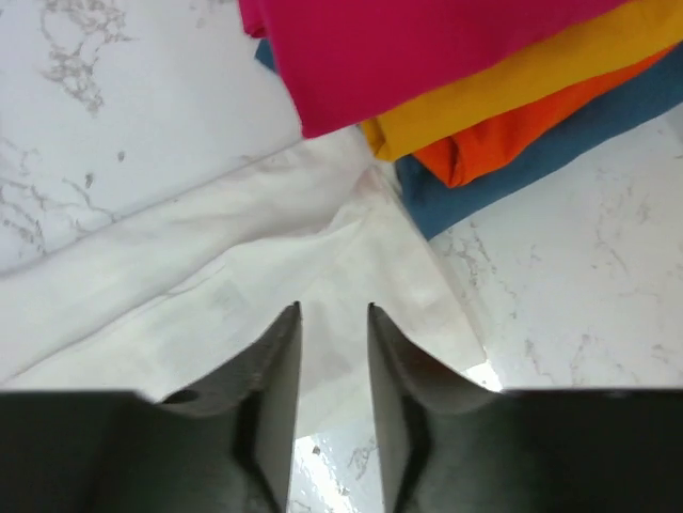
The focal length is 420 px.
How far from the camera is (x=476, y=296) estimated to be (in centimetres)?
24.3

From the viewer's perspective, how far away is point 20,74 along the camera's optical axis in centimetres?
27.2

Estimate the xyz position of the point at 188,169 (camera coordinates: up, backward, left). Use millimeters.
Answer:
(55, -261, 95)

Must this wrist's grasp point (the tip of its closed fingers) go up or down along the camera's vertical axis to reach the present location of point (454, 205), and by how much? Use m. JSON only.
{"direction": "up", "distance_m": 0.048}

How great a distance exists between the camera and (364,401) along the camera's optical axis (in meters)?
0.250

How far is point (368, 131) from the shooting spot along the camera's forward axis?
0.635 feet

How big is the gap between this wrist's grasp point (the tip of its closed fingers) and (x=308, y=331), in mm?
108

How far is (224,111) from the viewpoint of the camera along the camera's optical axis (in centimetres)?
25.8

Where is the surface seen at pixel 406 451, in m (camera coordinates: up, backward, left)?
(-0.030, -0.063, -0.010)

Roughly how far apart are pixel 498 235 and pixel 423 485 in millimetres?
202

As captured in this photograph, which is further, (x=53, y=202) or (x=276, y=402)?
(x=53, y=202)

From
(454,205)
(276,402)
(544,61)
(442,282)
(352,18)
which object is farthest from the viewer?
(442,282)

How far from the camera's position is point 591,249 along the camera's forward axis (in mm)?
236

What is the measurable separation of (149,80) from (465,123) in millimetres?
201

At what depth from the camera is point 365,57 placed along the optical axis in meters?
0.152

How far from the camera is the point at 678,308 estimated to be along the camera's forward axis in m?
0.231

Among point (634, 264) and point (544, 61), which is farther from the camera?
point (634, 264)

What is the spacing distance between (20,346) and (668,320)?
0.398 m

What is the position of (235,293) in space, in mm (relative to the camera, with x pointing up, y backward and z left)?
(-22, -257, 64)

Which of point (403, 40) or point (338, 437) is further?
point (338, 437)

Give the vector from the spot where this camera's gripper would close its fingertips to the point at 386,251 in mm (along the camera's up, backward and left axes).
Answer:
(24, -99, -30)

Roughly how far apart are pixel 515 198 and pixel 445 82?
0.104 meters

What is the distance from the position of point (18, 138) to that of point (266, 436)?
30.3cm

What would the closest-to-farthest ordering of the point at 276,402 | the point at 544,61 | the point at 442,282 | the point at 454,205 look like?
the point at 276,402, the point at 544,61, the point at 454,205, the point at 442,282

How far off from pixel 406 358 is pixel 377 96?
0.108 metres

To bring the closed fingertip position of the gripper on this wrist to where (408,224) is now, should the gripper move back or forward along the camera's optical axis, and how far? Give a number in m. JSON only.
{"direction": "forward", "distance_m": 0.097}

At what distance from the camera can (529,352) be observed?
0.239 metres
